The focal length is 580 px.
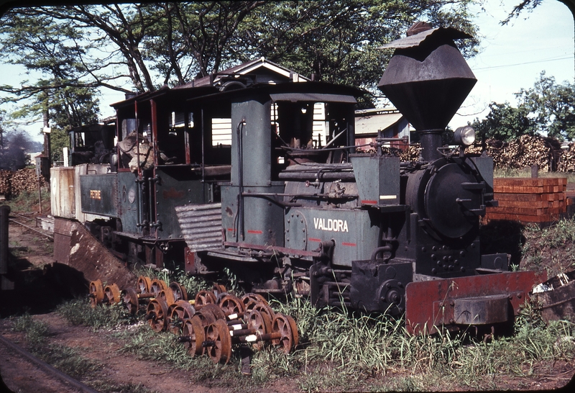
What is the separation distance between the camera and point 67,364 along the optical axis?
566 centimetres

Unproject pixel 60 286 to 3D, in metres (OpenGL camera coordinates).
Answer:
(-3.59, -1.42, -9.07)

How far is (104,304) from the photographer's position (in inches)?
307

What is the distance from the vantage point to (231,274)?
807 centimetres

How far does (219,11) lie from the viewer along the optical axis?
17969 millimetres

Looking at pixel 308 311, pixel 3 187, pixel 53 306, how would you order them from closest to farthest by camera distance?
1. pixel 308 311
2. pixel 53 306
3. pixel 3 187

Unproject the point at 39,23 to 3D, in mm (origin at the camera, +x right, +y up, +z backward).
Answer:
(-8557, 5957, -19828)

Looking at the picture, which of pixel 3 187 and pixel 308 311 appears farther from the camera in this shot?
pixel 3 187

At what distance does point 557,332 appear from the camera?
5.62 meters

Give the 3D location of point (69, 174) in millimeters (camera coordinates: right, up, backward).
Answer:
(-5912, 594, -15594)

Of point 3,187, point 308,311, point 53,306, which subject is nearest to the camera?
point 308,311

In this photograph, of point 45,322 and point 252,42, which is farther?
point 252,42

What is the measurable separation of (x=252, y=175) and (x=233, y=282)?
5.83 ft

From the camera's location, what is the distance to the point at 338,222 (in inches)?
247

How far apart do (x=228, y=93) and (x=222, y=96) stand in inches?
10.8

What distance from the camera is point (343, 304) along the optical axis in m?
5.99

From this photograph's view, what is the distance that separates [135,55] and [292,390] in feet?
55.8

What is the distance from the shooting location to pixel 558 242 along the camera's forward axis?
884 centimetres

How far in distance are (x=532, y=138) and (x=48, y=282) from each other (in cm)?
1512

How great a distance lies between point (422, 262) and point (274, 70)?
12.8 meters

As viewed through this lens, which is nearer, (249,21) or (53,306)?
(53,306)

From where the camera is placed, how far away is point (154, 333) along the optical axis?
6.72m

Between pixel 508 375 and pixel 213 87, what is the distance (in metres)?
5.54
